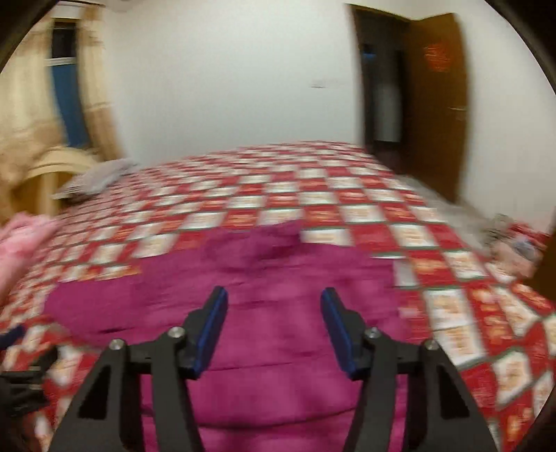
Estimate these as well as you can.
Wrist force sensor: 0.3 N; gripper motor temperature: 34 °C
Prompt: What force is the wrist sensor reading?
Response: 0.3 N

Prompt: distance from camera to the spot at 102,164? I need it in inches. Roughly is fine. Tell me briefly.
Response: Roughly 44 in.

Prompt: How far is the jacket at 278,306 from me, looking through this camera? I need it in inches. Roughly is fine. Tell me briefly.
Response: Maybe 11 in.

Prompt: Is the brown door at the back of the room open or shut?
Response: Open

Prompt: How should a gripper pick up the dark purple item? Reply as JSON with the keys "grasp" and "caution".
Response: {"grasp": "pinch a fold or edge of the fabric", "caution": "lift slowly so the cover underneath isn't pulled up too"}

Prompt: Distance of the spot at 258,283 from the lens? I need it in inches. Roughly is fine. Tell me briefly.
Response: Close to 12 in.

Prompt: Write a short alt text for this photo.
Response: A dark purple garment lies spread out on a bed with a red and white checked cover, with black gripper fingers in front.

